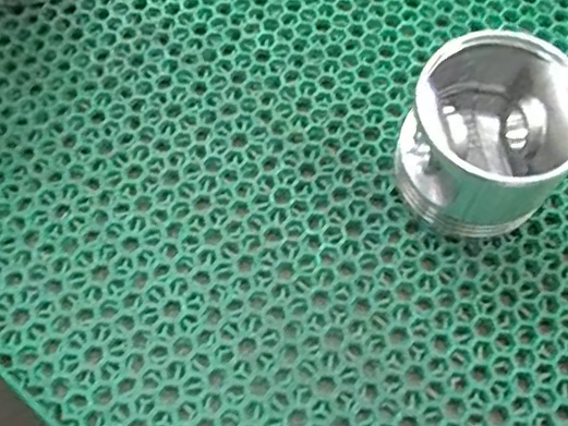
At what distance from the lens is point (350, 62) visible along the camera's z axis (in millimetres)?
373

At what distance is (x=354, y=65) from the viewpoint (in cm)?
37.2

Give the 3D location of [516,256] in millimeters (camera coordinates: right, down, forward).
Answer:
(121, 23, 315)

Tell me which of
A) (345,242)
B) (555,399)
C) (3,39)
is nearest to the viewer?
(555,399)

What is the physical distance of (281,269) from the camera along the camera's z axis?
315 millimetres

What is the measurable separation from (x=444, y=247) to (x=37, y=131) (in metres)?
0.235

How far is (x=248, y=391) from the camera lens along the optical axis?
0.288m

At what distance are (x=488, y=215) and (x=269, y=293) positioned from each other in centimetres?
11.7

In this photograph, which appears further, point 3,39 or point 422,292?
point 3,39

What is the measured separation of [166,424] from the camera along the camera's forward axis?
0.282 metres

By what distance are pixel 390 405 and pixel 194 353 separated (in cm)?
9.8

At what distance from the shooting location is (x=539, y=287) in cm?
30.7

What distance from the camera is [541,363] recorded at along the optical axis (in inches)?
11.41

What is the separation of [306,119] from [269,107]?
23mm

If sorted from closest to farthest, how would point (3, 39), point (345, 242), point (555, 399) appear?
point (555, 399)
point (345, 242)
point (3, 39)

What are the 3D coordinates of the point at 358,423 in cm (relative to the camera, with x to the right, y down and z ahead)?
(3.5, 10.0, 28.0)

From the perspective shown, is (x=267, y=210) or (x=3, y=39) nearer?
(x=267, y=210)

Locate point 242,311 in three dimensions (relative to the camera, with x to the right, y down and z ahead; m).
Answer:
(-0.021, 0.050, 0.306)

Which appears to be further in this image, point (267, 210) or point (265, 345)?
point (267, 210)

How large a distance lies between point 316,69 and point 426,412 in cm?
20.6

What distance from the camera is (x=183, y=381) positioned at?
0.291m

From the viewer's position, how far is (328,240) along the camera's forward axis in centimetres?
32.2

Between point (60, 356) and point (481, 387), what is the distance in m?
0.204
